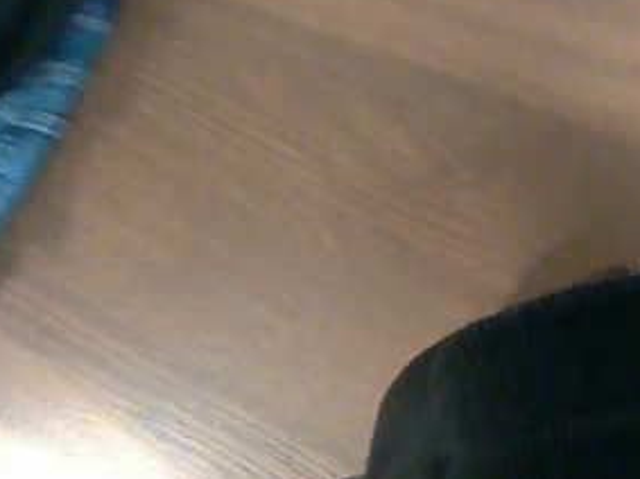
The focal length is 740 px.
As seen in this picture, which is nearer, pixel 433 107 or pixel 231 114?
pixel 433 107

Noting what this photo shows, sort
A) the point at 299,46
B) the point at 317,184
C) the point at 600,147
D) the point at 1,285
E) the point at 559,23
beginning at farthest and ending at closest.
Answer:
1. the point at 1,285
2. the point at 299,46
3. the point at 317,184
4. the point at 559,23
5. the point at 600,147

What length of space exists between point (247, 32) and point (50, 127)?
156 millimetres

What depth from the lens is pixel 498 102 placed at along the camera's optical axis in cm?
42.5

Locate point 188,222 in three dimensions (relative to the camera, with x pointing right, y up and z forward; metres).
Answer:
(-0.082, 0.011, 0.504)

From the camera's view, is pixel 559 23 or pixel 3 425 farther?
pixel 3 425

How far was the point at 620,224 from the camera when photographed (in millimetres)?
369

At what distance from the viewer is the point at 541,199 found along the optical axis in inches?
15.53

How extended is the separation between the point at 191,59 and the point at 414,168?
0.665ft

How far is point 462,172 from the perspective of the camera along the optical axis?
42.2 cm

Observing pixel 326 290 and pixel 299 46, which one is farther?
pixel 299 46

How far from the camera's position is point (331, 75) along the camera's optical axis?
488 mm

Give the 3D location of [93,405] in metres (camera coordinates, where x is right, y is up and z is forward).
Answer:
(-0.135, -0.103, 0.493)

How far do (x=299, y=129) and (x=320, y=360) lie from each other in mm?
152

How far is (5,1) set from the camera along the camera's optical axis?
0.522m

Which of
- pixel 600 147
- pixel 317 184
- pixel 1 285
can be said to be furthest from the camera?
pixel 1 285

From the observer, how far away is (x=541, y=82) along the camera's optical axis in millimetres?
416

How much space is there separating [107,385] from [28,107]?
21.0cm

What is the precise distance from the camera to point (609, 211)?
0.374 metres

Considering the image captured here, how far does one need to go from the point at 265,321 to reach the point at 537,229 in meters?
0.171

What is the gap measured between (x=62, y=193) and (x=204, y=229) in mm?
128

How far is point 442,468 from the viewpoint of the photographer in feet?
0.269

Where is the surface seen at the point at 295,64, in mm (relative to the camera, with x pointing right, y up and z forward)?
(-15, 118, 505)
